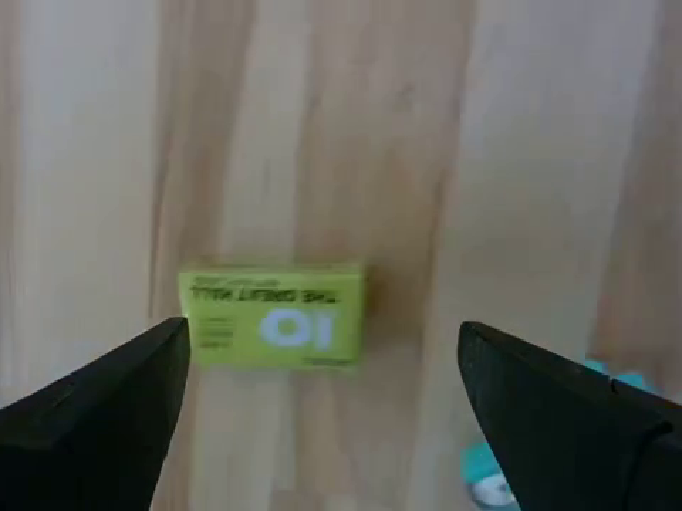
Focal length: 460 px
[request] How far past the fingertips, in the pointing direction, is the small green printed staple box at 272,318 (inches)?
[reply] 0.6 in
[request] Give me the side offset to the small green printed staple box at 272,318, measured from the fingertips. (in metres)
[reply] left by 0.013 m
